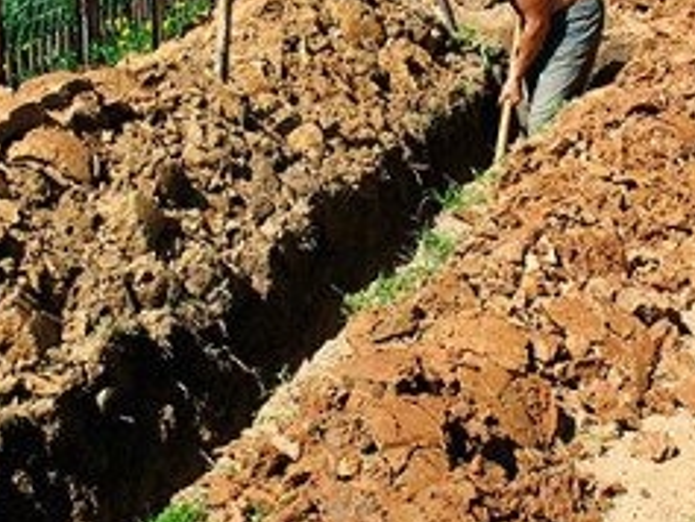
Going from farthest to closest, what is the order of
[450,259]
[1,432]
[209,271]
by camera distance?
[450,259], [209,271], [1,432]

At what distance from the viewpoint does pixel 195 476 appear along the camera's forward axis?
20.3ft

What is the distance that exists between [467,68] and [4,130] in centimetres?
386

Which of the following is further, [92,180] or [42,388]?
[92,180]

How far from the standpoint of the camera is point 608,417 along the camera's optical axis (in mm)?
6426

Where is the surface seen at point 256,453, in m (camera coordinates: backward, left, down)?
(-5.88, 0.28, 0.59)

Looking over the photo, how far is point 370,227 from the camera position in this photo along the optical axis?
7989 mm

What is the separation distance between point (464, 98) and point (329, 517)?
4.46m

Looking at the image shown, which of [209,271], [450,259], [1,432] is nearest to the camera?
[1,432]

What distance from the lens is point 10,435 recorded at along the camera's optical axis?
5406 mm

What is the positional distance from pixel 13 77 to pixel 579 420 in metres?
3.14

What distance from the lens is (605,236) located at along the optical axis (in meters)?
7.67

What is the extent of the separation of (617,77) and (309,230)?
396cm

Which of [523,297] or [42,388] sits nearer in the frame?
[42,388]

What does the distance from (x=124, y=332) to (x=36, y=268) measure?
338 millimetres

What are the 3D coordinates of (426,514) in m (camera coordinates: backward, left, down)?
(-5.34, -0.22, 0.71)

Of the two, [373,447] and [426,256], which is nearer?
[373,447]

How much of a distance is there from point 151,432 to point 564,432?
1.36 m

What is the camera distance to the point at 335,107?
823 cm

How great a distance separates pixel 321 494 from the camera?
18.1 ft

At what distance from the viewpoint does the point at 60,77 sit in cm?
712

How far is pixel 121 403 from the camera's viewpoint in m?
5.88

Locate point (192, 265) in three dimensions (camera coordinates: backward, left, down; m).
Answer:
(-6.51, 0.53, 0.01)
